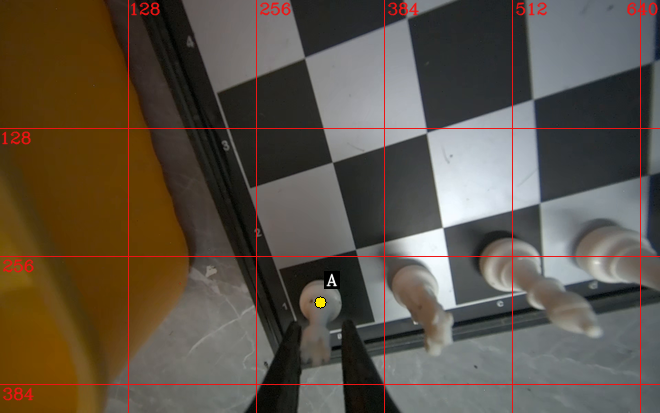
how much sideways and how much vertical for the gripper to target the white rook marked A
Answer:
0.0 cm to the right and 1.0 cm up, roughly.
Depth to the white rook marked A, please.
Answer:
It's about 9.6 cm away.
